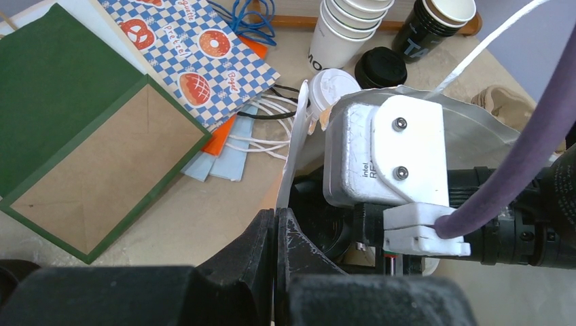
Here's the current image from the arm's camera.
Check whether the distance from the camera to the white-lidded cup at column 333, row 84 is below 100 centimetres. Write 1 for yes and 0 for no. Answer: 1
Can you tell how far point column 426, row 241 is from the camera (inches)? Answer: around 4 inches
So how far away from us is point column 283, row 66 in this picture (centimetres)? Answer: around 49 centimetres
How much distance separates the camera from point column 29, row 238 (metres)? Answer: around 0.33 metres
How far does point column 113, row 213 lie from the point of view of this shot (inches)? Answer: around 13 inches
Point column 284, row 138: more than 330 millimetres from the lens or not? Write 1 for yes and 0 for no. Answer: 1
